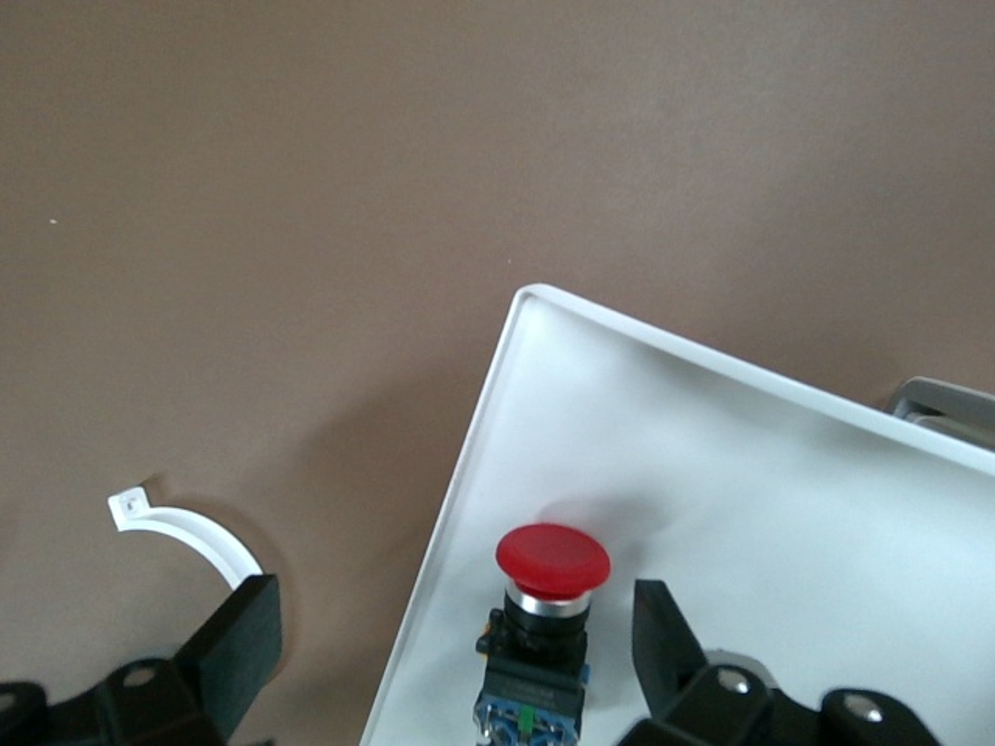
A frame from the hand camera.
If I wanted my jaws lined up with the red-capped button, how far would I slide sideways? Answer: Right: 1.1 inches.
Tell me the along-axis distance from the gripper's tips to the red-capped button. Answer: 1.2 inches.
